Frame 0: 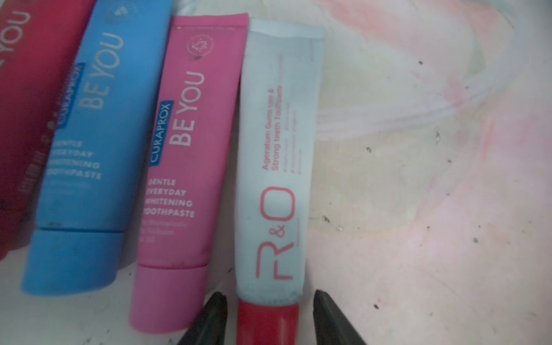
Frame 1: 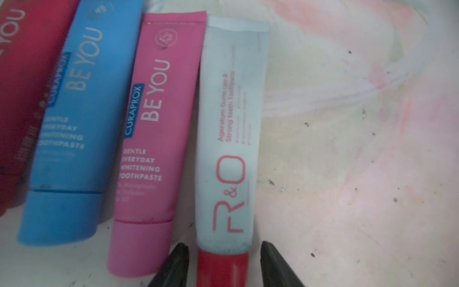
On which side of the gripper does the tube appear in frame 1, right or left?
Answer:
Left.
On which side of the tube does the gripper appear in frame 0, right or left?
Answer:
Right.
